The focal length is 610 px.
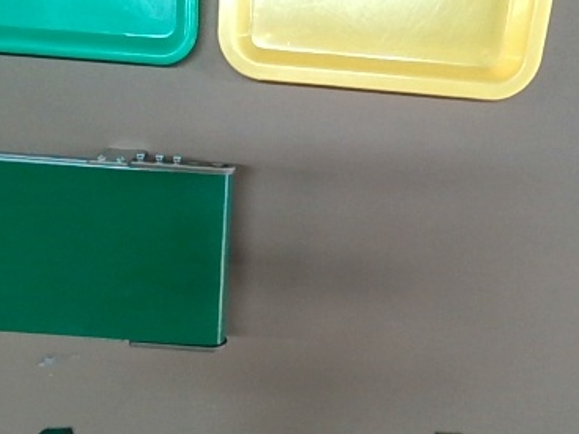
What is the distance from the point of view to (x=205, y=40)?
1.713 feet

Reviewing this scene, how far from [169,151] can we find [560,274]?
0.385m

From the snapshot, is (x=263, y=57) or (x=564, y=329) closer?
(x=263, y=57)

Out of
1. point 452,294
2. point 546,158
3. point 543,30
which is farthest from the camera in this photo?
point 452,294

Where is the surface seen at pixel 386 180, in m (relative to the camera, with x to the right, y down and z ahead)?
(0.088, -0.033, 0.552)

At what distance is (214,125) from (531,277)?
32.9 centimetres

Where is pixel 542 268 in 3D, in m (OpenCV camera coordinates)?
(0.240, 0.049, 0.573)

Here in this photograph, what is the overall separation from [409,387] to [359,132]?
26.3cm

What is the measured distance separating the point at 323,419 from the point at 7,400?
0.324m

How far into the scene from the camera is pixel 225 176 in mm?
487

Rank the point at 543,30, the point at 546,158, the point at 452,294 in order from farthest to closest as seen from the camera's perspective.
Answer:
the point at 452,294
the point at 546,158
the point at 543,30

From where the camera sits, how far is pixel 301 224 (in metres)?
0.565

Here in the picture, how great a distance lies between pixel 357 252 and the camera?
1.876 feet

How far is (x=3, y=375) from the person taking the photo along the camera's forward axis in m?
0.613

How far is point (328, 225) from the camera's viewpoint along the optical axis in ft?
1.854

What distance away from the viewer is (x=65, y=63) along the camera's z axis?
1.738 feet

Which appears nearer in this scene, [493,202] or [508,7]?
[508,7]

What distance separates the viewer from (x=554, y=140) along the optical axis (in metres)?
0.540

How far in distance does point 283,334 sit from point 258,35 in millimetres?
281

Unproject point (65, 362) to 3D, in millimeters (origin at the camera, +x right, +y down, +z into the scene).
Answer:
(-224, 146, 608)

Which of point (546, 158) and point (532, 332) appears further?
point (532, 332)

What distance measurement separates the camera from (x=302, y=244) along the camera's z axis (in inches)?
22.47

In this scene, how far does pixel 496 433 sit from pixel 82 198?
0.468 meters
